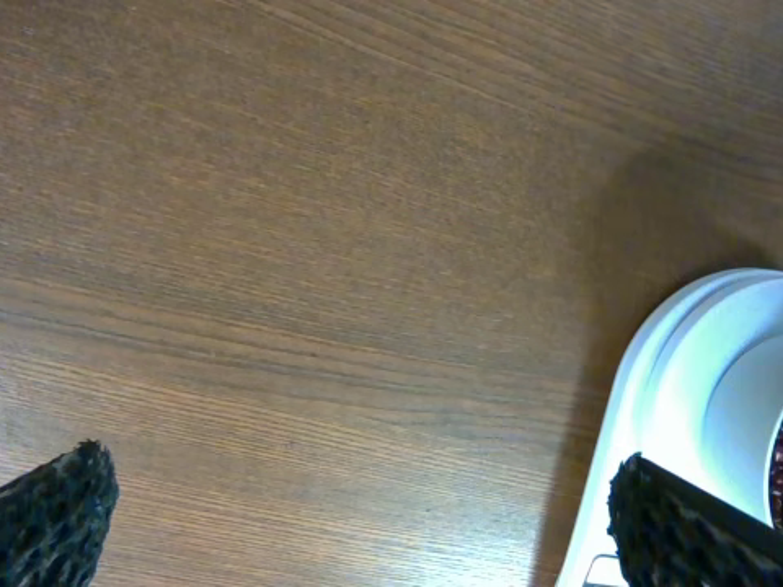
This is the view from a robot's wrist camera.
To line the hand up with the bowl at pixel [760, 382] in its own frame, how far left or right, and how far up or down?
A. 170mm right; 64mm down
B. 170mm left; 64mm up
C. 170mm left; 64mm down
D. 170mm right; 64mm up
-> A. 170mm right; 64mm down
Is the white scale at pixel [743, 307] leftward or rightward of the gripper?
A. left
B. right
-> B. right
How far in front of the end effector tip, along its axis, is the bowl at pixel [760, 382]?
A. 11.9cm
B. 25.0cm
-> A. 11.9cm
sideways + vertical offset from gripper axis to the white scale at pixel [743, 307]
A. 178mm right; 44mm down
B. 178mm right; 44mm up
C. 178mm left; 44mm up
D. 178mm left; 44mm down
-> A. 178mm right; 44mm down
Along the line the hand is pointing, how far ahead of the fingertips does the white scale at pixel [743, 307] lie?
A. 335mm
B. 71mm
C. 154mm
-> C. 154mm
